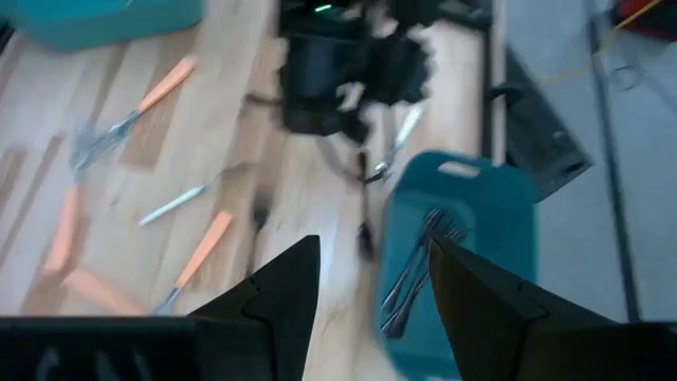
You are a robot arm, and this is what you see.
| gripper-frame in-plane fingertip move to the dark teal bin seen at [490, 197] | 20.6 centimeters to the right, 12.9 centimeters down |
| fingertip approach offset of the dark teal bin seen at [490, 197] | 37.7 centimeters |
